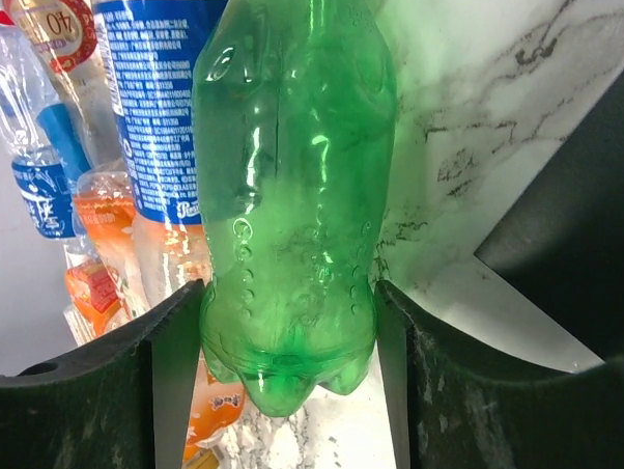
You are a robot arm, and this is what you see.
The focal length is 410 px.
Which of these two is further from the camera: the green bottle at column 286, row 194, the blue label at column 157, row 121? Answer: blue label
Need depth of point column 588, row 11 from the camera. (in centimetres) A rough figure will do. Number only. Answer: 9
Estimate the distance from the camera to point column 172, row 466. (in centimetres) A rough figure will do. Number only. Answer: 10
Which sits closer to the camera, point column 529, row 154 or point column 209, row 282, in this frame? Answer: point column 529, row 154
Could you estimate how far point column 468, row 328 is from the camera in centimetres? A rough figure will do. Number only. Answer: 14
